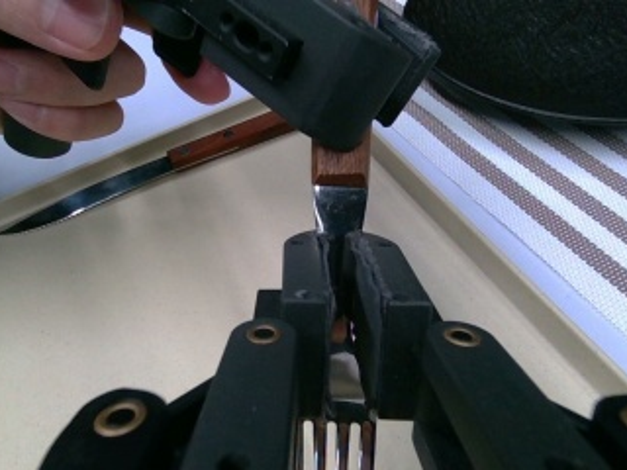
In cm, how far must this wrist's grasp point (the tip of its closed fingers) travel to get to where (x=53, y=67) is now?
11.6

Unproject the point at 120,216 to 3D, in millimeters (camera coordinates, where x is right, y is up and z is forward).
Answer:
(-107, 10, 230)

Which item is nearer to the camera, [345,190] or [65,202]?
[345,190]

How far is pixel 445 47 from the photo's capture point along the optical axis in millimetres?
274

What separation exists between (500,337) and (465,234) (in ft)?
0.157

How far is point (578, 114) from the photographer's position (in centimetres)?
21.8

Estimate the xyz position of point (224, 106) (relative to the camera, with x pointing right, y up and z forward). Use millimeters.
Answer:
(-55, 79, 261)

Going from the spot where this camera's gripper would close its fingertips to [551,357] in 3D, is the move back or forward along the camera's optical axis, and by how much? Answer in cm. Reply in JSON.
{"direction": "forward", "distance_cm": 5.7}

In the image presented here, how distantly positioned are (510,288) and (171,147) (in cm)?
19.7

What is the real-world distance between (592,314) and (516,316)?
0.106 feet

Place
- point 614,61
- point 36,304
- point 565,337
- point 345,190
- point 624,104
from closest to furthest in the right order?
point 345,190 → point 565,337 → point 36,304 → point 624,104 → point 614,61

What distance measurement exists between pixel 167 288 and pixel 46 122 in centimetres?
8.8

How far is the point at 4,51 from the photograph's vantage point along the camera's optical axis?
13.5 cm

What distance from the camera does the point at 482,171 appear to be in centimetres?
23.1

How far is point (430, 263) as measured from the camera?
0.198 meters

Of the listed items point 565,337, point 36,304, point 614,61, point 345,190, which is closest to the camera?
point 345,190

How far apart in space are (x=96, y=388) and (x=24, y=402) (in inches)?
1.26

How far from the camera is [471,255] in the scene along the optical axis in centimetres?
19.6

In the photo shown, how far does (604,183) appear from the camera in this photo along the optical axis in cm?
22.1

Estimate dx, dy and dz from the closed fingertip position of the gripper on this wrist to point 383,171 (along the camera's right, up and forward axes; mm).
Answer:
(33, 41, 120)

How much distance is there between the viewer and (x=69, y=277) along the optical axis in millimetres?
210

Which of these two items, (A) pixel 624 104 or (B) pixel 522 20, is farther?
(B) pixel 522 20

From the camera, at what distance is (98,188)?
0.783ft

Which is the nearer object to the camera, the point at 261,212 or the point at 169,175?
the point at 261,212

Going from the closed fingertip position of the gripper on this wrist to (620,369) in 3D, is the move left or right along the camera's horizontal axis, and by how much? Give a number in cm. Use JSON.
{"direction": "right", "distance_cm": 10.5}

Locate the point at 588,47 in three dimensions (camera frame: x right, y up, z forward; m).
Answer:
(0.172, 0.117, 0.272)
